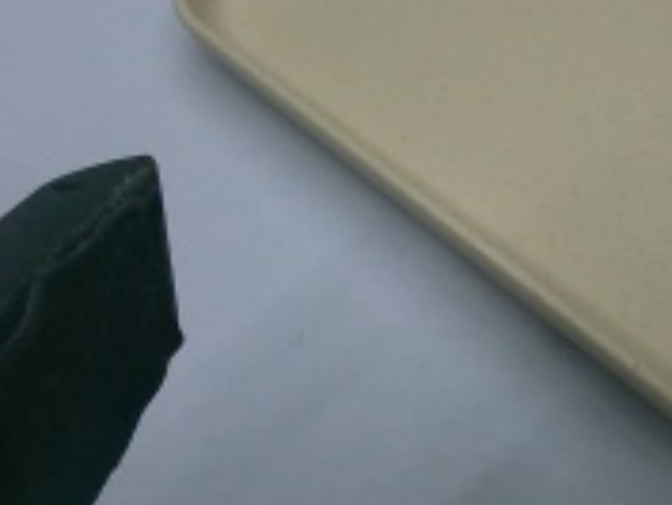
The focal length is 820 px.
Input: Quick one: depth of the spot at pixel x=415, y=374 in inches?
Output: I'd estimate 6.1 in.
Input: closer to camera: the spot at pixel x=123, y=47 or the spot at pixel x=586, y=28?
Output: The spot at pixel x=586, y=28 is nearer.
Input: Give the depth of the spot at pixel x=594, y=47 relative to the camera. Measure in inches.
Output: The camera is 7.1 in from the spot at pixel x=594, y=47.
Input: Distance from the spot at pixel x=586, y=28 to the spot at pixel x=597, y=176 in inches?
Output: Roughly 1.7 in in a straight line.
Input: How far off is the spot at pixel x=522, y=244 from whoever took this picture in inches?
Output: Looks like 6.3 in.
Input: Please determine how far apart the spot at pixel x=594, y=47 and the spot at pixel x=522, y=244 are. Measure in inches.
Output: roughly 2.1 in
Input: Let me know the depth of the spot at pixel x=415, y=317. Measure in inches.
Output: Depth: 6.3 in.
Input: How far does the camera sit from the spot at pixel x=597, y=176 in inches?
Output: I'd estimate 6.4 in.
